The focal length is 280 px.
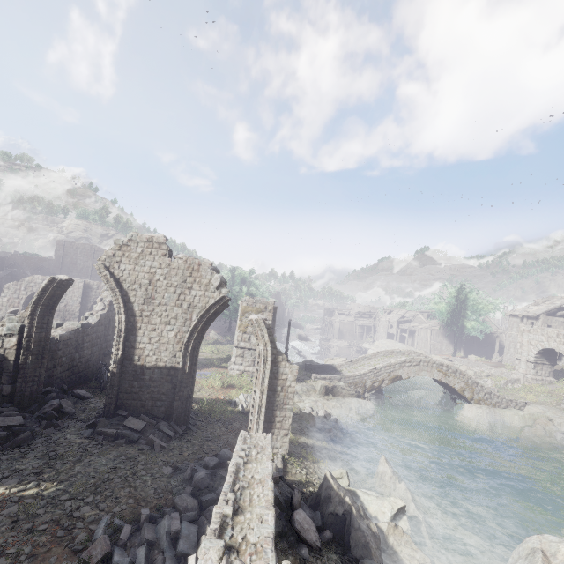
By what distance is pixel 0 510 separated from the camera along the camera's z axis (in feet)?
20.5

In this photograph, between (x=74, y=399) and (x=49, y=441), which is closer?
(x=49, y=441)

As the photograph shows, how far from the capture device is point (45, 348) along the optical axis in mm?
11273

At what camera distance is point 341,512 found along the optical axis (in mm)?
8555

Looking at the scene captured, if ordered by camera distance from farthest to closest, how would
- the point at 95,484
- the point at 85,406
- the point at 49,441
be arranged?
the point at 85,406 > the point at 49,441 > the point at 95,484

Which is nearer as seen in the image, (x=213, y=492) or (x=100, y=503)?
(x=100, y=503)

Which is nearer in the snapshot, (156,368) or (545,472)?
(156,368)

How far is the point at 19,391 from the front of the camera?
1081cm

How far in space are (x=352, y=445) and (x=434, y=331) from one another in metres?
46.7

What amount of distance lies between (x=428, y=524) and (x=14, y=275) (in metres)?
53.2

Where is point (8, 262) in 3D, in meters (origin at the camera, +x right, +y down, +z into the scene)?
(-46.45, -3.37, 47.88)

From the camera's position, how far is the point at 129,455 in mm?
9156

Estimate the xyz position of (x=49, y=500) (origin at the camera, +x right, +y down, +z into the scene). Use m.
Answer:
(-5.57, 5.23, 6.76)

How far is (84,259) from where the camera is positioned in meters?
50.4

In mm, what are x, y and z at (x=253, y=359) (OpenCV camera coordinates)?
(-2250, 6058, 22156)

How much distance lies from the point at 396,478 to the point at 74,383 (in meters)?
17.1

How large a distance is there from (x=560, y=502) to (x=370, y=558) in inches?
570

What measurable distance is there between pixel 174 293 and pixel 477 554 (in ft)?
50.2

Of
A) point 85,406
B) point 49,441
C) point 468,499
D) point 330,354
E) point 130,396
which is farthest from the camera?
point 330,354

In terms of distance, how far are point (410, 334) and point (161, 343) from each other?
62.7 m

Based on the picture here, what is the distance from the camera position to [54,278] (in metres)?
11.1

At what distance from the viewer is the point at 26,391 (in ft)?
35.8

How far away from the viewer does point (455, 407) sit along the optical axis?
1009 inches
